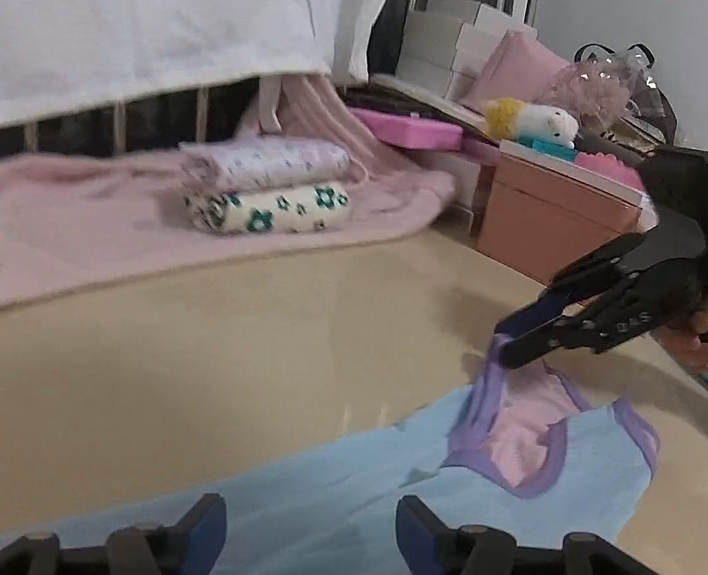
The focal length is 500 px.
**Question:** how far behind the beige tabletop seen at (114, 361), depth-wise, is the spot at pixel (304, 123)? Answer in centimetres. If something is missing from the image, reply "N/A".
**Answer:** 42.2 cm

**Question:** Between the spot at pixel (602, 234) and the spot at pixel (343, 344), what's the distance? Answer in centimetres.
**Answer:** 34.1 cm

